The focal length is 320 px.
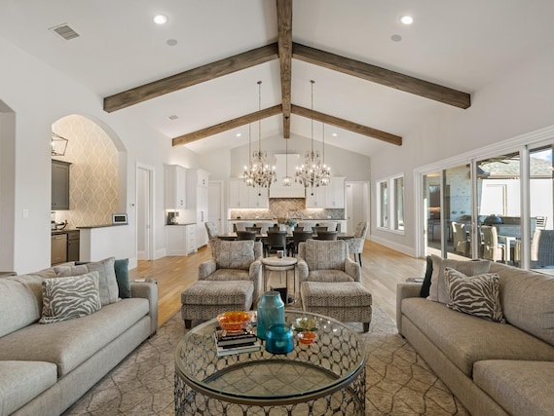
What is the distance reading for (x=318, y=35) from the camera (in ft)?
15.8

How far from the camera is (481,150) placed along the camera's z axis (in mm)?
4933

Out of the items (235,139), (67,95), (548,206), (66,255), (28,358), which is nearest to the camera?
(28,358)

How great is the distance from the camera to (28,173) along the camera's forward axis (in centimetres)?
404

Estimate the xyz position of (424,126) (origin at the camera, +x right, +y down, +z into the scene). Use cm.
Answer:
(328, -182, 701)

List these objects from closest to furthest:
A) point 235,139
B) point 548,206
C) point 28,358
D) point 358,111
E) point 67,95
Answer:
point 28,358 < point 548,206 < point 67,95 < point 358,111 < point 235,139

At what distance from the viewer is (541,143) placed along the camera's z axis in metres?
3.90

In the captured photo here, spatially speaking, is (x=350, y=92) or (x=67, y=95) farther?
(x=350, y=92)

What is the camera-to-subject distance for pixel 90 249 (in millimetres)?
5237

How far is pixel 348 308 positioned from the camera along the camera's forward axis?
3.05m

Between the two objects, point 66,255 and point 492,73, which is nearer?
point 492,73

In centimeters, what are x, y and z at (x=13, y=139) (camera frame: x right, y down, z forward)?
(-308, -80, 382)

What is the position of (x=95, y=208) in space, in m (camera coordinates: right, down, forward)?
(-3.72, 0.02, 6.66)

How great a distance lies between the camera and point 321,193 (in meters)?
10.8

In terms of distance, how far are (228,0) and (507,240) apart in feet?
16.6

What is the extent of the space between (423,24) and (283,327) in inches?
154

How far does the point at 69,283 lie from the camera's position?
8.08ft

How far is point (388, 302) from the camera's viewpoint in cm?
414

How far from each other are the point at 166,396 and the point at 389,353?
181 cm

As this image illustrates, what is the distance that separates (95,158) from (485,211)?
7357 millimetres

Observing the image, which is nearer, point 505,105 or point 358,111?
point 505,105

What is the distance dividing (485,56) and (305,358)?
4408 millimetres

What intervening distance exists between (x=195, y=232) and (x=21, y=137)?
5185 millimetres
